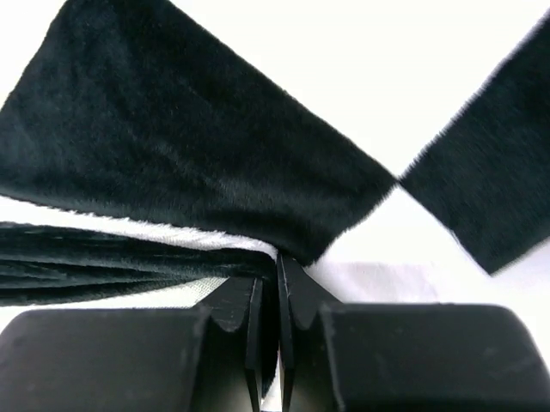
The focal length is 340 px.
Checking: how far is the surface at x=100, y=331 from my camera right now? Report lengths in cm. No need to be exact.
3 centimetres from the camera.
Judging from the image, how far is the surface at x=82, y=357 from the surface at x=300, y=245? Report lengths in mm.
Straight line: 123 millimetres.
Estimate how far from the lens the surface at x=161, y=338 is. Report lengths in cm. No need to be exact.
About 4 centimetres.
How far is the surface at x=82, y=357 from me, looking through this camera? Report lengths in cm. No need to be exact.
Looks like 3 centimetres.
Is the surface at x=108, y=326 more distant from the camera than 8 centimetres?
Nope.
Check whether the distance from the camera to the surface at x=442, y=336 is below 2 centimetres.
Nope.
